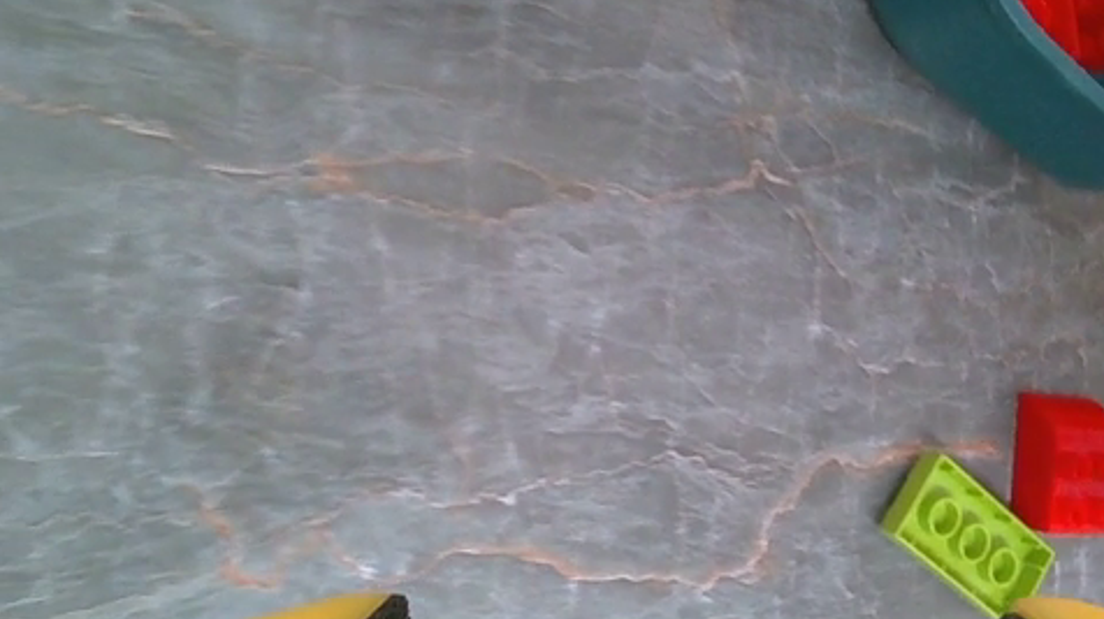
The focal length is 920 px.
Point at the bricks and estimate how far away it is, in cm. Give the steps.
Pixel: (963, 536)
Edges: (938, 574), (997, 499)
Span in the image = √((997 − 938)² + (574 − 499)²) = 95 px
Physical span ≈ 3.2 cm
Depth = focal length × physical span / span in the image = 920 × 3.2 / 95 = 31.0 cm
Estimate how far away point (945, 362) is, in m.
0.313
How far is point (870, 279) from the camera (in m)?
0.300
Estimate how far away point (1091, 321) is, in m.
0.343
